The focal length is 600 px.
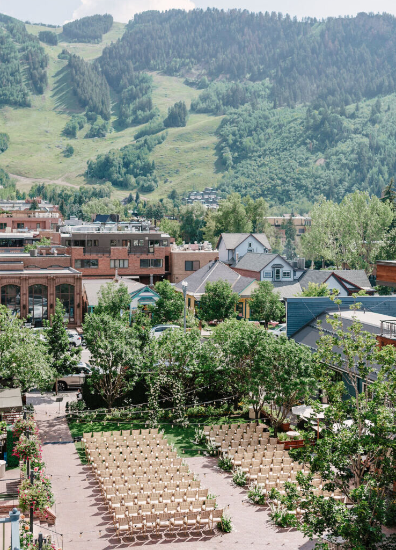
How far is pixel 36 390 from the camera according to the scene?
142 feet

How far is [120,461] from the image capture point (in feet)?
86.7

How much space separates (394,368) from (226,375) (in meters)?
13.3

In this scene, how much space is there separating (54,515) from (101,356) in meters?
15.1

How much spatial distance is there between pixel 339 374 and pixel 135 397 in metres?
12.6

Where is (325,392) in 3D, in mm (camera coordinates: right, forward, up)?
(3819, 18111, -3505)

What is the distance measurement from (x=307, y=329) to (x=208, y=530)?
22564 mm

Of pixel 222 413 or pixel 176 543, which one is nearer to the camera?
pixel 176 543

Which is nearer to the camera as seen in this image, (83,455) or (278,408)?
(83,455)

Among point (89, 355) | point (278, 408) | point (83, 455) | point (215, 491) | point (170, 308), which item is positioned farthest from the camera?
point (170, 308)

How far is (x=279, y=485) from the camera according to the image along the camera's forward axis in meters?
24.1

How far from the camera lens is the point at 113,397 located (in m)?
36.7

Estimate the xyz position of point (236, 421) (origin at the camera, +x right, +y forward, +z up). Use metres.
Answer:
(2.25, 34.95, -8.49)

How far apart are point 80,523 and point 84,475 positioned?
4844 mm

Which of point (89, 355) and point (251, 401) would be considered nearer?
point (251, 401)

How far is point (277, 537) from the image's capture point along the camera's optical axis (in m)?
20.7

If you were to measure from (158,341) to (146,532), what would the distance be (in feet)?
57.6

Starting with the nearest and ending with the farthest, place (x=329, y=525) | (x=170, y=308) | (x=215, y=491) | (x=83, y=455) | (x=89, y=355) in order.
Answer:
1. (x=329, y=525)
2. (x=215, y=491)
3. (x=83, y=455)
4. (x=89, y=355)
5. (x=170, y=308)

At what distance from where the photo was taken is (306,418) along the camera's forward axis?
2809 centimetres

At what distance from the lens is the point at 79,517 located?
22077 millimetres

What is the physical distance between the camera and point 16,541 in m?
9.25

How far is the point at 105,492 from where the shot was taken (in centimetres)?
2319

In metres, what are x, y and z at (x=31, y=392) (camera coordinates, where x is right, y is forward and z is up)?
(-11.76, 42.55, -8.31)
